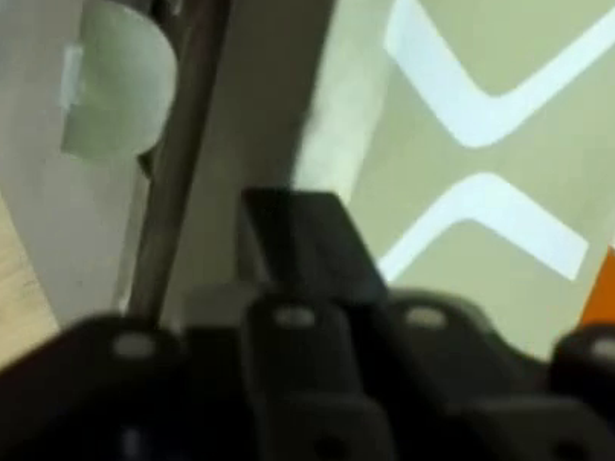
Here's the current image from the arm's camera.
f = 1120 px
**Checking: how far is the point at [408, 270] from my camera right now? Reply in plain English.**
Looks like 210 mm.

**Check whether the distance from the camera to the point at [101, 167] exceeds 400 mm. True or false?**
False

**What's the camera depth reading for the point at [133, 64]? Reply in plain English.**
The point at [133, 64] sits about 187 mm away.

